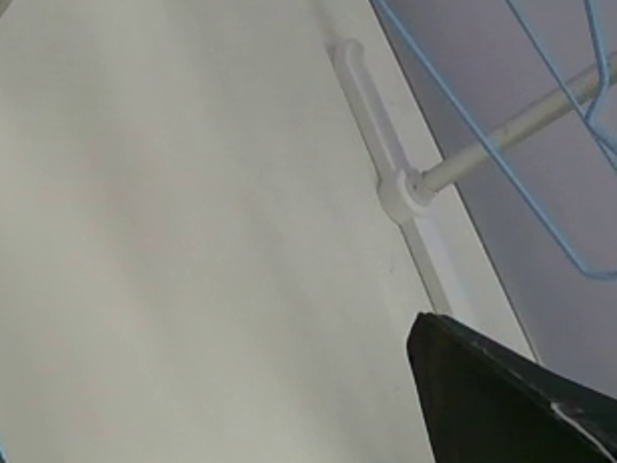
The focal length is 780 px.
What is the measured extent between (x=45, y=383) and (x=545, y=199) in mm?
662

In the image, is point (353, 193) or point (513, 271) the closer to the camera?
point (353, 193)

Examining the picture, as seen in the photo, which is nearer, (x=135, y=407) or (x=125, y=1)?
(x=135, y=407)

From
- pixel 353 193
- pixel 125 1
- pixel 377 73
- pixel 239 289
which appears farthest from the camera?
pixel 377 73

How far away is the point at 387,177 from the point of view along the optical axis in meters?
0.83

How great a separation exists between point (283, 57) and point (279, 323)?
0.31 meters

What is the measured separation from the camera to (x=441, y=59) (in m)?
1.03

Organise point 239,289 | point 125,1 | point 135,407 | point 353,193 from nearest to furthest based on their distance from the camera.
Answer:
point 135,407 → point 239,289 → point 125,1 → point 353,193

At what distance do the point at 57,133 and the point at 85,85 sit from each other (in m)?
0.06

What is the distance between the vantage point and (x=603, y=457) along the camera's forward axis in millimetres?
86

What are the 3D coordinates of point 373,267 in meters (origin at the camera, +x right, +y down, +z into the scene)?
(0.060, 0.034, 0.767)

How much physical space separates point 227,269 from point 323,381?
0.405ft

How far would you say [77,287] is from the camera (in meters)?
0.53

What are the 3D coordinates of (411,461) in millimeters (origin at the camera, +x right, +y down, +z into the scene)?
(86, 197, 687)

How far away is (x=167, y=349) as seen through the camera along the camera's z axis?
0.56m

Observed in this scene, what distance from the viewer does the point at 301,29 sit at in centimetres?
86.0

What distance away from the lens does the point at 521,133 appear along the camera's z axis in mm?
725

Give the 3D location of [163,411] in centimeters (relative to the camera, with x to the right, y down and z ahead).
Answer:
(-10.2, 12.6, 53.7)

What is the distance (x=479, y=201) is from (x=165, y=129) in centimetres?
49.0

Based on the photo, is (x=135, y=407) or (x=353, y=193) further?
(x=353, y=193)

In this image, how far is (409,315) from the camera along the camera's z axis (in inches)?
30.45

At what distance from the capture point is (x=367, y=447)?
0.66 meters

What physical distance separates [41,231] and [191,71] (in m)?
0.25
